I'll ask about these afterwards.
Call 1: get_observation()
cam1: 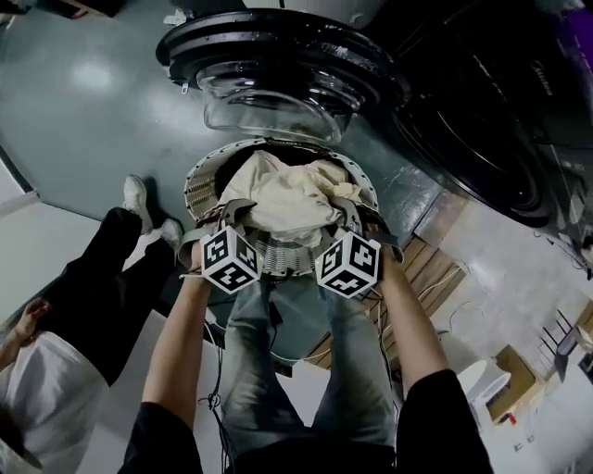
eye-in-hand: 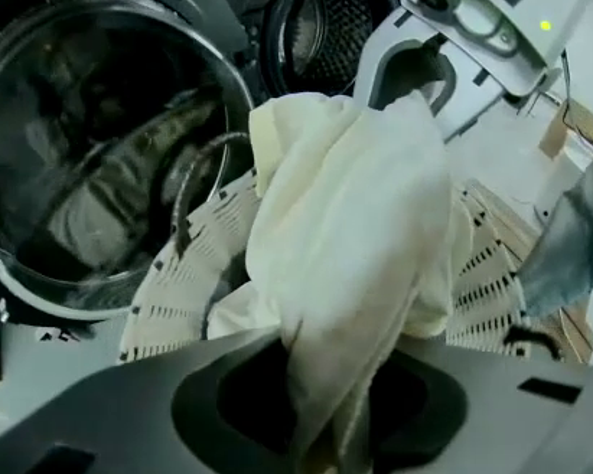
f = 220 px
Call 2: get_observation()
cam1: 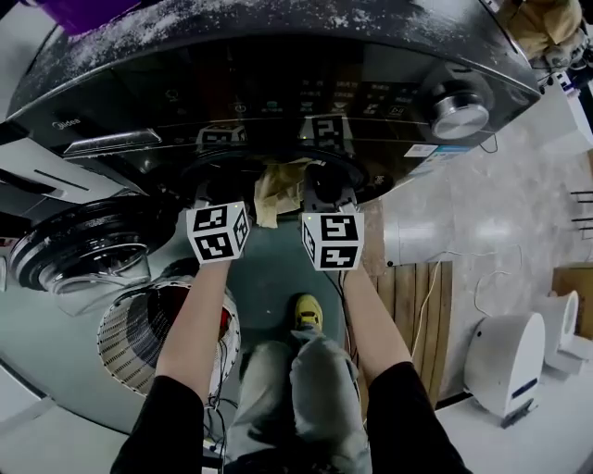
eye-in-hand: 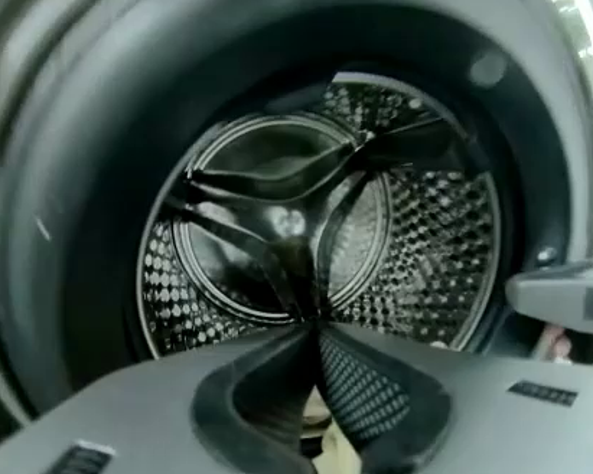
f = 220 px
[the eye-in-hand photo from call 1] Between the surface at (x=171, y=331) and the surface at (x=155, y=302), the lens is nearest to the surface at (x=155, y=302).
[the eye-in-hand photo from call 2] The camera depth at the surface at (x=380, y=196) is 551 mm.
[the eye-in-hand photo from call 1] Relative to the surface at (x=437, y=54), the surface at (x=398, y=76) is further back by 35 mm.
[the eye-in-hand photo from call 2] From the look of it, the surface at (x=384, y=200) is 546 mm from the camera.
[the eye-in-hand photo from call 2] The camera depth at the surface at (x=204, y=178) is 473 mm.
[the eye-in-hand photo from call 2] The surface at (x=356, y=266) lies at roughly 576 mm from the camera.
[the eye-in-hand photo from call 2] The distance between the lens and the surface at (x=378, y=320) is 497 mm.
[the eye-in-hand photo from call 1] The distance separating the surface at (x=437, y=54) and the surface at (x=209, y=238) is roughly 262 mm.
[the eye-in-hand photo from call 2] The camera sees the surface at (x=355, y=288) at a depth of 577 mm.
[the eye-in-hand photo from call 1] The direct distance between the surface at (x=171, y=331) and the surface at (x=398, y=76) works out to 321 mm.
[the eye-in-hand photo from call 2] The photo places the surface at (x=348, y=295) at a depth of 584 mm.
